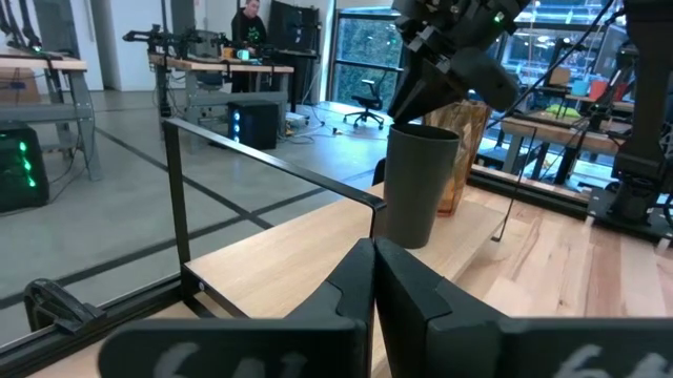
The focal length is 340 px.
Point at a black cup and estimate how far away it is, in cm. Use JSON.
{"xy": [422, 145], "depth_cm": 33.4}
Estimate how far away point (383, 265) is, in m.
0.087
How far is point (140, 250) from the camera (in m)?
1.815
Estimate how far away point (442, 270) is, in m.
0.352
